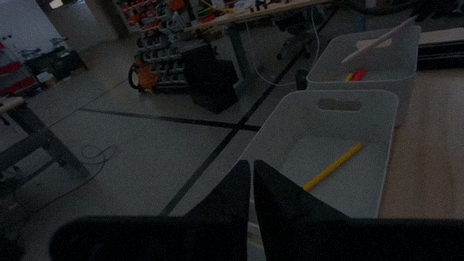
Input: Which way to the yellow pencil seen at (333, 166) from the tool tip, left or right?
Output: Right
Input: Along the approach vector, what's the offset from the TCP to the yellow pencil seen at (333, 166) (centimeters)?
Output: 17.1 cm
